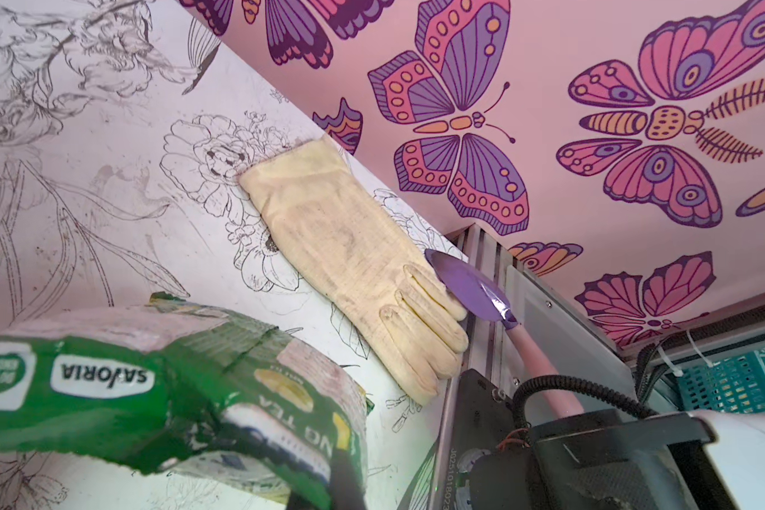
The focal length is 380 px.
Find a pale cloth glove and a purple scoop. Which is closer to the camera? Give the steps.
Pale cloth glove: at (340, 239), depth ≈ 35.0 cm
Purple scoop: at (470, 286), depth ≈ 39.3 cm
Compare the depths: 35.0 < 39.3
Closer to the camera: pale cloth glove
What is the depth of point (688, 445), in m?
0.19
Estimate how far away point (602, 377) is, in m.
0.47
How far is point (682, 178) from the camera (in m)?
0.38
